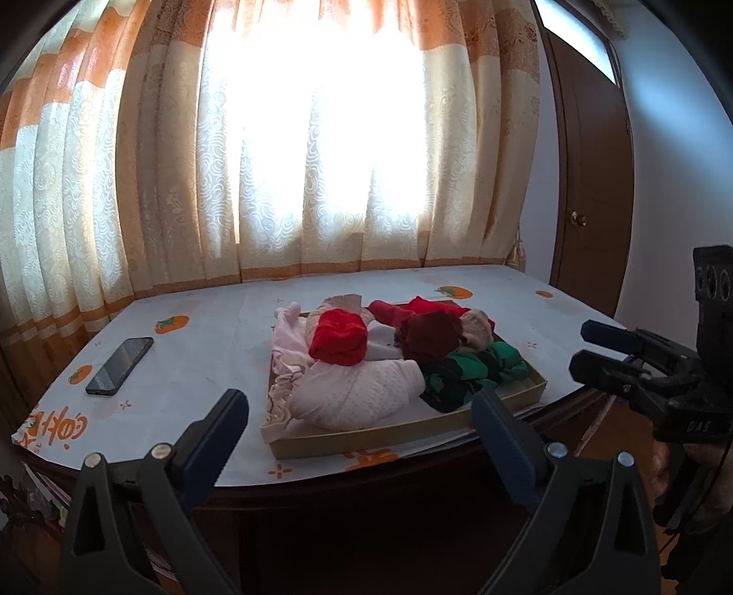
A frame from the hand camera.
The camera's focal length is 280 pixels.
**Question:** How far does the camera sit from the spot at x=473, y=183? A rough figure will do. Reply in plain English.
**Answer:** It's about 0.59 m away.

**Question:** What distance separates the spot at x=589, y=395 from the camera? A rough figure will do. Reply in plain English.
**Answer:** About 0.24 m from the camera.

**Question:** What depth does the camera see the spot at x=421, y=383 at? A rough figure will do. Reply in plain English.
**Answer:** The spot at x=421, y=383 sits about 0.23 m away.

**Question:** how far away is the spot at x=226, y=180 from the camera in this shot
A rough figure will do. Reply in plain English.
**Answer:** Maybe 0.48 m.

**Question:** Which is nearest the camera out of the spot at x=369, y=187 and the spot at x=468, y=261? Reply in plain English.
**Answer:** The spot at x=369, y=187 is nearer the lens.

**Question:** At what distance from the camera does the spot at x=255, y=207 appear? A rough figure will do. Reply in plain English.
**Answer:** Around 0.53 m.

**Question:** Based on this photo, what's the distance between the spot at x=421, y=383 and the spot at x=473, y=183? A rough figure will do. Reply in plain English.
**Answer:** Somewhere around 0.57 m.

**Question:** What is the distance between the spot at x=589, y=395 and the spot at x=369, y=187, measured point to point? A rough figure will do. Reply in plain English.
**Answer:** 0.55 m or so.

